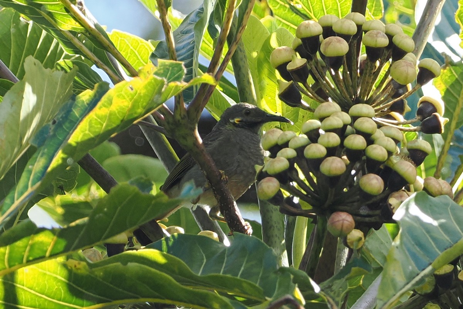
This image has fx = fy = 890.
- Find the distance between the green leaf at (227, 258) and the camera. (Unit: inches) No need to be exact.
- 20 in
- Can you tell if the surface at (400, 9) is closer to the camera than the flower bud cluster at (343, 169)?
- No
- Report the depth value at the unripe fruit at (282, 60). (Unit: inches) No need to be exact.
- 23 in
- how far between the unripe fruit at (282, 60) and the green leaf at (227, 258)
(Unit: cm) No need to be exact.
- 15 cm
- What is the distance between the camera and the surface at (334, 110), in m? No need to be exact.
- 0.55 m
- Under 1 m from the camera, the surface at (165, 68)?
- Yes
